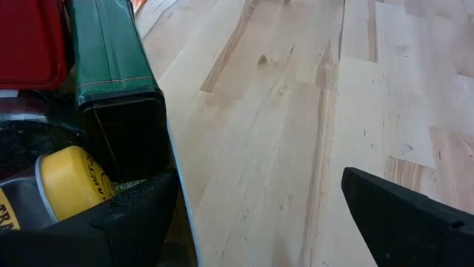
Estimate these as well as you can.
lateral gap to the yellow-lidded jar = left: 6.0cm
